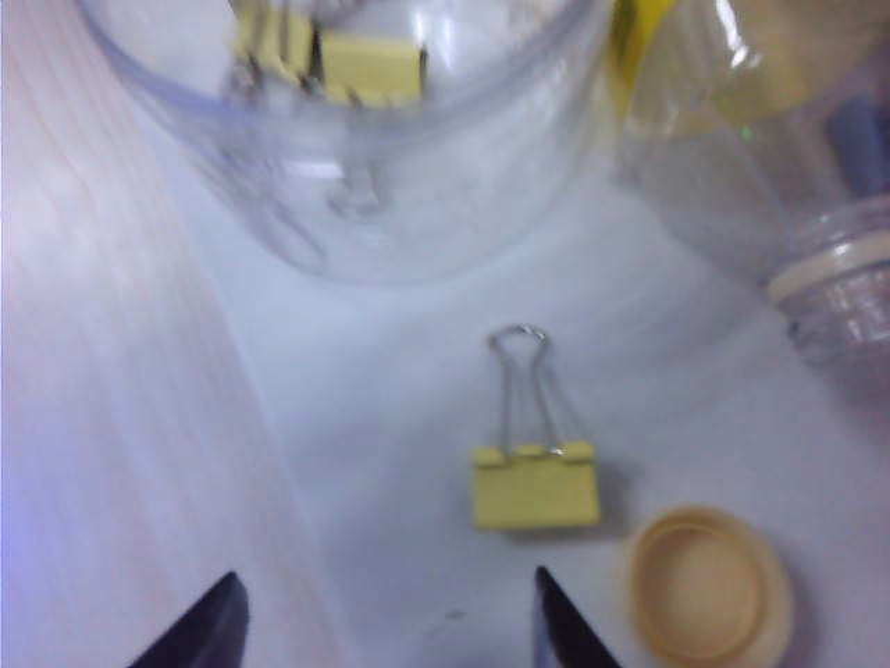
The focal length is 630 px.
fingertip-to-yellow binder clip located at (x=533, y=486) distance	0.04 m.
